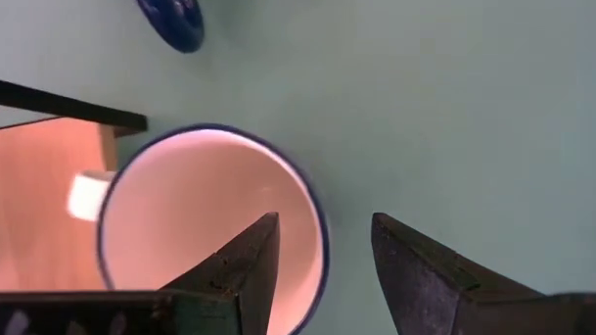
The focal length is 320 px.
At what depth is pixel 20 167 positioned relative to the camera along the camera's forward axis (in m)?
0.19

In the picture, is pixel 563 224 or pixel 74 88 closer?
pixel 563 224

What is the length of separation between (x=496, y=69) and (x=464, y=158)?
0.06 m

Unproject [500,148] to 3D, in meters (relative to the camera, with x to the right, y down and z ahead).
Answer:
(0.124, -0.012, 0.192)

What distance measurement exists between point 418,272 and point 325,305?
0.508ft

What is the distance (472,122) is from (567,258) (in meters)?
0.10

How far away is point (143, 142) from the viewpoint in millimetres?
228

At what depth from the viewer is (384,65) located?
201 millimetres

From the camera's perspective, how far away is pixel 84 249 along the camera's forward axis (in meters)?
0.19

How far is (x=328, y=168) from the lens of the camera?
20.9 cm

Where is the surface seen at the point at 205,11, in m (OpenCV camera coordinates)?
(-0.064, -0.107, 0.218)

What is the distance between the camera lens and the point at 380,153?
20.3cm

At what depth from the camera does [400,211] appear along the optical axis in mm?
203

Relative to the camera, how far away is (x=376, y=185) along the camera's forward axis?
0.670ft

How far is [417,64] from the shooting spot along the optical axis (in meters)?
0.20

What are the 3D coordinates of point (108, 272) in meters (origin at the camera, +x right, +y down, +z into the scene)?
(-0.071, 0.039, 0.116)

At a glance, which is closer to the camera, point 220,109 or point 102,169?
point 102,169

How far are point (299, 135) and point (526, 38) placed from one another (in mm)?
148

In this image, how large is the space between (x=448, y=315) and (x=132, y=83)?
240 millimetres

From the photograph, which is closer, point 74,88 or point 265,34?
point 265,34

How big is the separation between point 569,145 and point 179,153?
0.22 m
